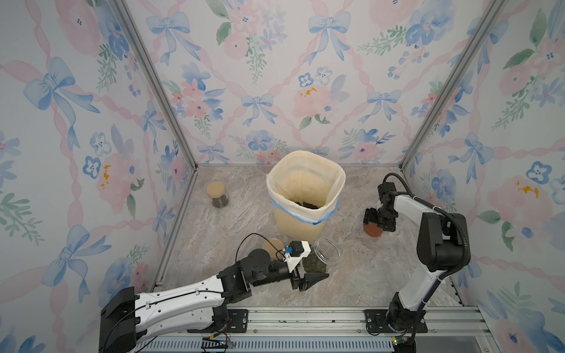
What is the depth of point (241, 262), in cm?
52.6
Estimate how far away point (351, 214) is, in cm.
103.9
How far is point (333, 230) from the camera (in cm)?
98.5
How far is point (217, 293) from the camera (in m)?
0.52
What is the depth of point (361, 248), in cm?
93.2
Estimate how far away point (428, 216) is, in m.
0.53
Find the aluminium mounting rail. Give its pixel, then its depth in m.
(325, 326), 0.749 m
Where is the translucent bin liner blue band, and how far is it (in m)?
(306, 189), 0.997 m
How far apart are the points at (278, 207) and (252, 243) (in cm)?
28.3
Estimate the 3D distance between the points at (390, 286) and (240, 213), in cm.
69.3
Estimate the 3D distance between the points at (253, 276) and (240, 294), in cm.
5.6
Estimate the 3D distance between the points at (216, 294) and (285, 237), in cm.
47.0
